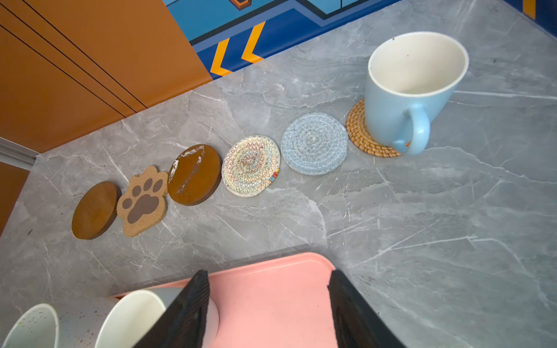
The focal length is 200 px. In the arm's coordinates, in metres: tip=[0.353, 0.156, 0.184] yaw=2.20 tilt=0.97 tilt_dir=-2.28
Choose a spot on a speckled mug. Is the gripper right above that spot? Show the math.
Speckled mug: at (59, 325)
Spot straight below the gripper: (313, 275)
Error right in the picture: about -0.259 m
Error up in the picture: about -0.042 m
Picture right, in the arm's axes = (cos(yaw), sin(yaw)) = (cos(2.20), sin(2.20)) = (-0.589, 0.808)
Picture up, in the arm's axes = (-sin(yaw), cos(yaw)) = (-0.808, -0.589)
Move = error right * picture right + error up * picture up = -0.259 * (-0.589, 0.808) + (-0.042) * (-0.808, -0.589) = (0.186, -0.185) m
New position = tip + move = (0.353, 0.156) + (0.186, -0.185) = (0.539, -0.029) m
Distance to move = sqrt(0.186^2 + (-0.185)^2) = 0.262 m
Lined up (within 0.02 m)? 0.262 >= 0.02, so no
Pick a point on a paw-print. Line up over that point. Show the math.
Paw-print: at (142, 204)
Spot straight below the gripper: (313, 275)
Error right in the picture: about -0.302 m
Error up in the picture: about 0.111 m
Picture right, in the arm's axes = (cos(yaw), sin(yaw)) = (cos(2.20), sin(2.20)) = (-0.589, 0.808)
Picture up, in the arm's axes = (-sin(yaw), cos(yaw)) = (-0.808, -0.589)
Move = error right * picture right + error up * picture up = -0.302 * (-0.589, 0.808) + 0.111 * (-0.808, -0.589) = (0.088, -0.309) m
New position = tip + move = (0.353, 0.156) + (0.088, -0.309) = (0.441, -0.153) m
Distance to move = sqrt(0.088^2 + (-0.309)^2) = 0.321 m
Lined up to begin with (within 0.02 m)? 0.321 >= 0.02, so no
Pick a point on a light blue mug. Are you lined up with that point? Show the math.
Light blue mug: at (418, 64)
Spot straight below the gripper: (313, 275)
Error right in the picture: about 0.149 m
Error up in the picture: about 0.200 m
Picture right, in the arm's axes = (cos(yaw), sin(yaw)) = (cos(2.20), sin(2.20)) = (-0.589, 0.808)
Picture up, in the arm's axes = (-sin(yaw), cos(yaw)) = (-0.808, -0.589)
Move = error right * picture right + error up * picture up = 0.149 * (-0.589, 0.808) + 0.200 * (-0.808, -0.589) = (-0.249, 0.003) m
New position = tip + move = (0.353, 0.156) + (-0.249, 0.003) = (0.104, 0.159) m
Distance to move = sqrt((-0.249)^2 + 0.003^2) = 0.249 m
Lined up (within 0.02 m)? 0.249 >= 0.02, so no
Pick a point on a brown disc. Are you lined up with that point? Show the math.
Brown disc: at (194, 174)
Spot straight below the gripper: (313, 275)
Error right in the picture: about -0.193 m
Error up in the picture: about 0.151 m
Picture right, in the arm's axes = (cos(yaw), sin(yaw)) = (cos(2.20), sin(2.20)) = (-0.589, 0.808)
Picture up, in the arm's axes = (-sin(yaw), cos(yaw)) = (-0.808, -0.589)
Move = error right * picture right + error up * picture up = -0.193 * (-0.589, 0.808) + 0.151 * (-0.808, -0.589) = (-0.008, -0.245) m
New position = tip + move = (0.353, 0.156) + (-0.008, -0.245) = (0.345, -0.089) m
Distance to move = sqrt((-0.008)^2 + (-0.245)^2) = 0.245 m
Lined up (within 0.02 m)? 0.245 >= 0.02, so no
